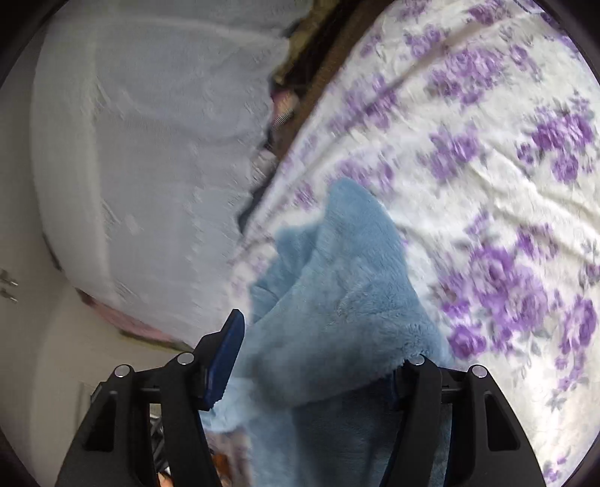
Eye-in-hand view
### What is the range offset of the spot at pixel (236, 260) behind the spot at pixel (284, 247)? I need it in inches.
15.6 inches

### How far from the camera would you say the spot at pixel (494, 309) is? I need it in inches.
3.0 inches

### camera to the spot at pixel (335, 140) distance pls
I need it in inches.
9.3 inches

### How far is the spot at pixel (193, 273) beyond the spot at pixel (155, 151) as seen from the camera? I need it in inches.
14.4 inches

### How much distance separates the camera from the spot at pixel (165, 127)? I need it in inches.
18.3 inches

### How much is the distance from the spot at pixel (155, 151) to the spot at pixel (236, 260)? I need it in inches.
16.5 inches

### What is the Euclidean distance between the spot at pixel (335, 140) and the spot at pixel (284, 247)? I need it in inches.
5.6 inches

